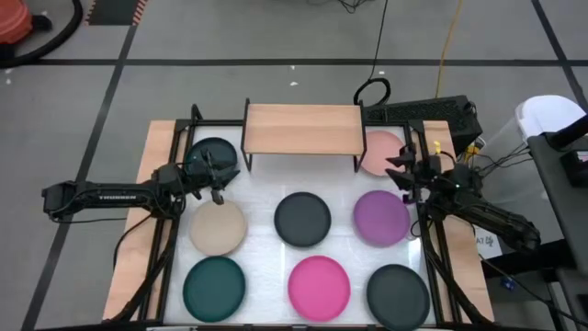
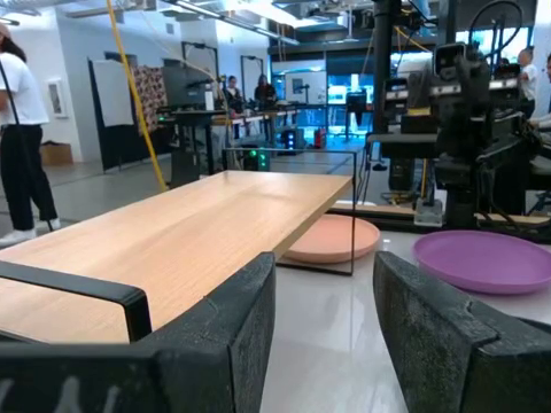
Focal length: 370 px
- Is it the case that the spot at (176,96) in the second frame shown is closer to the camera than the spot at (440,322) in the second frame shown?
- Nope.
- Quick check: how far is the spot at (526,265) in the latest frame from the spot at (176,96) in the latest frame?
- 157.6 inches.
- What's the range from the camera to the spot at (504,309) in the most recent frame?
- 16.9 inches.
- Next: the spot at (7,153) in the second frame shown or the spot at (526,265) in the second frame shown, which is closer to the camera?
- The spot at (526,265) in the second frame shown.
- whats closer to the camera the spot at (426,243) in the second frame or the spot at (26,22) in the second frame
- The spot at (426,243) in the second frame.
